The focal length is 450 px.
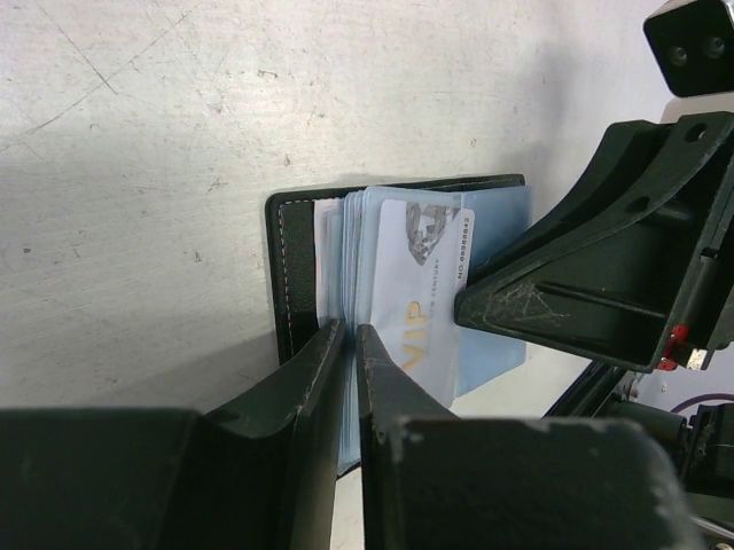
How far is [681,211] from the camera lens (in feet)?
0.550

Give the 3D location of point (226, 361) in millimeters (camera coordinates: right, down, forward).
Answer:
(-40, 23, 129)

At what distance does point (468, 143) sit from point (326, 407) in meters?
0.144

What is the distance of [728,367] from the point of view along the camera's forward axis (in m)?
0.596

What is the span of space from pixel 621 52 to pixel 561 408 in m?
0.272

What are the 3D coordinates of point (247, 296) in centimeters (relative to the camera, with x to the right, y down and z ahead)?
(-3.4, 0.5, 13.2)

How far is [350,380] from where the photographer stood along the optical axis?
156 mm

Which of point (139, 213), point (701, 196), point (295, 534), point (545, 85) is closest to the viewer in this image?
point (295, 534)

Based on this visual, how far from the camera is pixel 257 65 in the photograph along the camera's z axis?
0.406 feet

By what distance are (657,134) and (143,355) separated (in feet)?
0.710

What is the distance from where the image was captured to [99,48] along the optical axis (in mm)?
96

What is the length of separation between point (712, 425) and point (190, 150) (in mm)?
424

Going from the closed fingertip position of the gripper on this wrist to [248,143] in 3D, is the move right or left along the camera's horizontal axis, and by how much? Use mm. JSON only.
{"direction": "left", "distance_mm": 27}

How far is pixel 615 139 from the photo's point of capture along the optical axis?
0.668 feet

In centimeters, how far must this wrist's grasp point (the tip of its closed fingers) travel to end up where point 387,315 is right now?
1.7

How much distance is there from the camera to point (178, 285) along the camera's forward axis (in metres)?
0.116

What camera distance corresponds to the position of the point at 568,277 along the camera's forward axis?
179mm

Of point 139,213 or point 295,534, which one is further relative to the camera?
point 139,213

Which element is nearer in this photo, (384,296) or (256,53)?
(256,53)

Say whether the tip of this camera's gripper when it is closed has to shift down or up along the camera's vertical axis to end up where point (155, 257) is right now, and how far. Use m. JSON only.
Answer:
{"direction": "up", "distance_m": 0.023}

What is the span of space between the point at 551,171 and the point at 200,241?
22.5 cm

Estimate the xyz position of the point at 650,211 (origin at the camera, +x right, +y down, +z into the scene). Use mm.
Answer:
(104, -25, 163)

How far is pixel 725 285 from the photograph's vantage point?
172 mm

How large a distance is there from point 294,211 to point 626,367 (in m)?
0.142

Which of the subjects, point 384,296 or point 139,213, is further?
point 384,296

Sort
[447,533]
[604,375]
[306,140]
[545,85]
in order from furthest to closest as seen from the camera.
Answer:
[604,375], [545,85], [306,140], [447,533]

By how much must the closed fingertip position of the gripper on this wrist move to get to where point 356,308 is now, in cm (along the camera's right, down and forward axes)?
(0.2, -0.8, 0.2)
